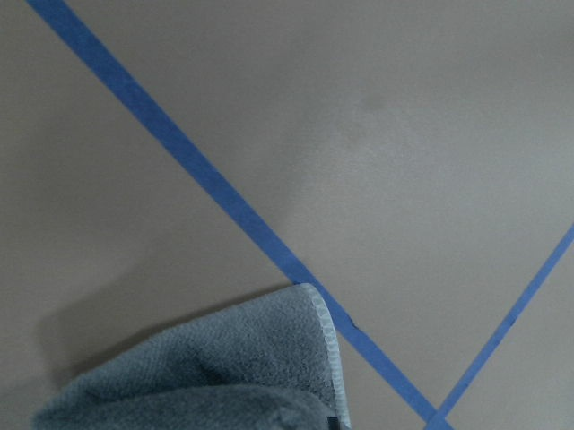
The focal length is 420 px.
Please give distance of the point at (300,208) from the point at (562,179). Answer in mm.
Roughly 196 mm.
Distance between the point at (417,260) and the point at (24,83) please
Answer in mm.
Roughly 206 mm.
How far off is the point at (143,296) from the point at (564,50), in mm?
Roughly 292 mm.
